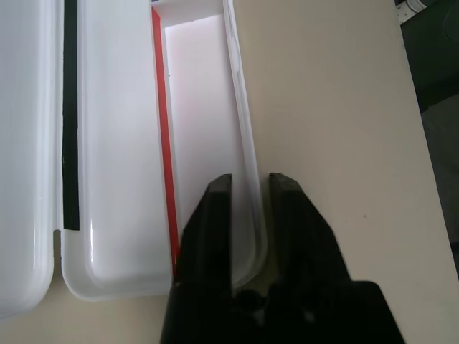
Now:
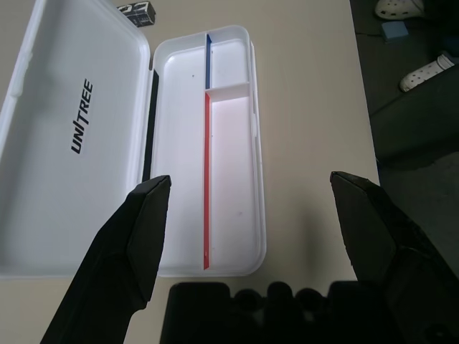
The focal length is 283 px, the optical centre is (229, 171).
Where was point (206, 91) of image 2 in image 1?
[154, 5]
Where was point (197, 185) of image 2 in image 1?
[153, 156]
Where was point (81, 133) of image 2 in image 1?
out of view
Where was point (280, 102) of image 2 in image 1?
[269, 19]
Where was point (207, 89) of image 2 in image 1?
[155, 2]
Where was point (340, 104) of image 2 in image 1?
[359, 17]
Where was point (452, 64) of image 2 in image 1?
[424, 1]
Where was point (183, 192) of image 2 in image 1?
[133, 167]
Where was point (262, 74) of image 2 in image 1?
out of view
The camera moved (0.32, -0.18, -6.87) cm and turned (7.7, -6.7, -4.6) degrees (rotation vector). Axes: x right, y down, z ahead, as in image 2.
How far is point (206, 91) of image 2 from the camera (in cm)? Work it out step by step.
Match in image 1: (154, 5)
Lens distortion: small
With the camera's turn undone = (154, 5) rotated by (-7.7, 6.7, 4.6) degrees = (203, 52)
Disparity in y = 52 - 91 = -39 px
Pixels from centre = 52 - 171 = -119 px
Depth = (focal length * move down - pixels from centre * move ahead) / disparity = (283 * (-0.18) - (-119) * (-6.87)) / (-39) = (-50.94 - 817.53) / (-39) = -868.47 / (-39) = 22.3 cm
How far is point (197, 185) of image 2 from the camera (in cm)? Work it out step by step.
Match in image 1: (153, 156)
Lens distortion: small
With the camera's turn undone = (153, 156) rotated by (-7.7, 6.7, 4.6) degrees = (187, 189)
Disparity in x = 187 - 197 = -10 px
Pixels from centre = 187 - 229 = -42 px
Depth = (focal length * move right - pixels from centre * move ahead) / disparity = (283 * 0.32 - (-42) * (-6.87)) / (-10) = (90.56 - 288.54) / (-10) = -197.98 / (-10) = 19.8 cm
